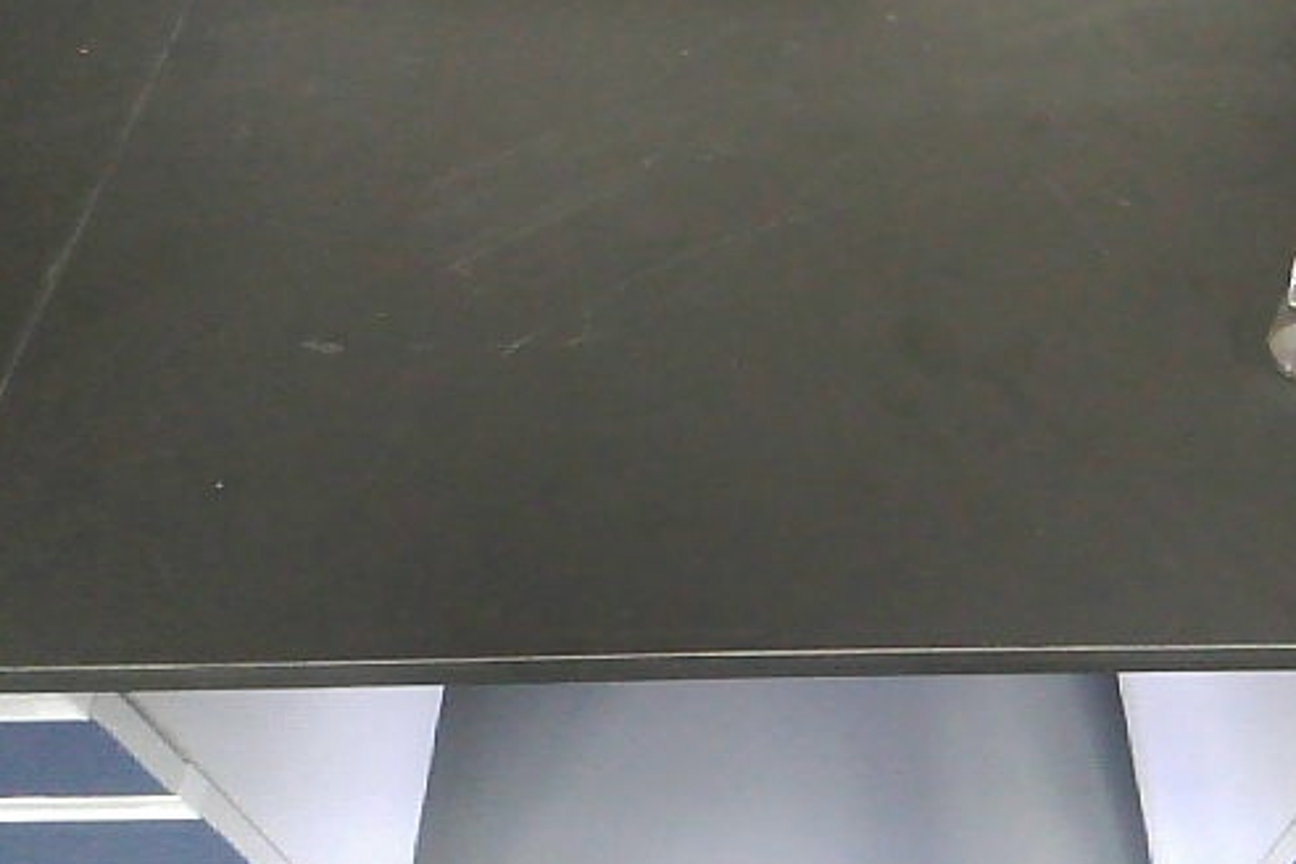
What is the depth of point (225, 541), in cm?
59.5
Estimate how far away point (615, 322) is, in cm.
67.4
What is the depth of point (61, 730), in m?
0.654
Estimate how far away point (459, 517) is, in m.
0.603
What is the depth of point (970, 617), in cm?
56.5
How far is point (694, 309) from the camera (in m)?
0.678
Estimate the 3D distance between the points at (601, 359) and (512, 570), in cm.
12.4
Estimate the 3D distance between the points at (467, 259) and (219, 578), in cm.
20.6
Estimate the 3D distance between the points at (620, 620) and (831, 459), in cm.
12.5
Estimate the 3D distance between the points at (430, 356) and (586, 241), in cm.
10.9
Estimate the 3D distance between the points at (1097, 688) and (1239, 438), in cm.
80.0
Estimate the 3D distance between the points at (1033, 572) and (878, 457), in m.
0.093
